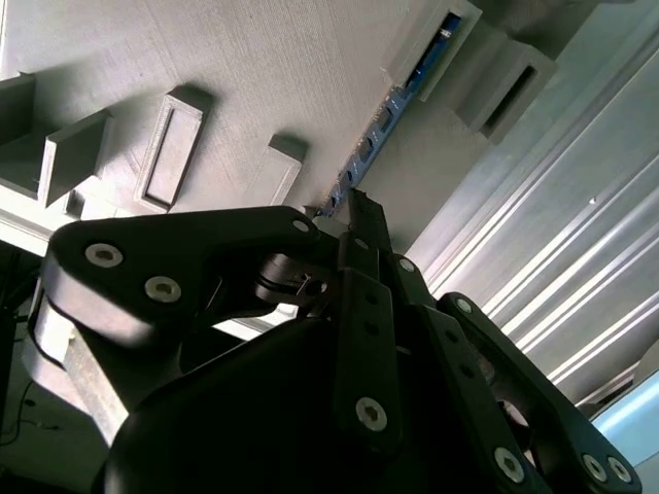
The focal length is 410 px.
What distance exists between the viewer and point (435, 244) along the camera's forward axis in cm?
22.4

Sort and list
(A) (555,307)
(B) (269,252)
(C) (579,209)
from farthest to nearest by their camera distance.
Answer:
(A) (555,307) → (C) (579,209) → (B) (269,252)

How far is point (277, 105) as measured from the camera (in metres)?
0.181

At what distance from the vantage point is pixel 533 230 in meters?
0.218

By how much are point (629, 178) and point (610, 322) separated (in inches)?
3.87

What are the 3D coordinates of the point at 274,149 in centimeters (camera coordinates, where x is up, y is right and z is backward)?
(4.2, -2.4, -18.1)

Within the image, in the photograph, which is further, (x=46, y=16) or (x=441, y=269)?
(x=441, y=269)

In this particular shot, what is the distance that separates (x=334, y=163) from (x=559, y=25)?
108mm

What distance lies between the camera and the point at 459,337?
96 mm

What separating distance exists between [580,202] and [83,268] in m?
0.222

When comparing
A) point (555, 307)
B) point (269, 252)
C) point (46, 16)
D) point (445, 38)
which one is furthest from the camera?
point (555, 307)

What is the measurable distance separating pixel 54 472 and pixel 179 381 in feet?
7.724

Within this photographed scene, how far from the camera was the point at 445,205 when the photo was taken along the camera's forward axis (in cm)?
21.0

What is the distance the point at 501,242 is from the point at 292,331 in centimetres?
17.2

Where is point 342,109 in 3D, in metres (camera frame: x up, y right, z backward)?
(0.060, 0.006, -0.182)

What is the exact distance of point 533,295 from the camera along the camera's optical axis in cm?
24.2

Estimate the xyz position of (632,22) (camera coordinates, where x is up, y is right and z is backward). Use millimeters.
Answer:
(90, 124, -165)

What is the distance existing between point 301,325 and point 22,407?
1.970m

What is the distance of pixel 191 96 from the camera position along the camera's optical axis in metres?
0.177

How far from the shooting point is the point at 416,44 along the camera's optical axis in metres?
0.146

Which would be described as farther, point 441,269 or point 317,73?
point 441,269

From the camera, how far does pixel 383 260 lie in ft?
0.419
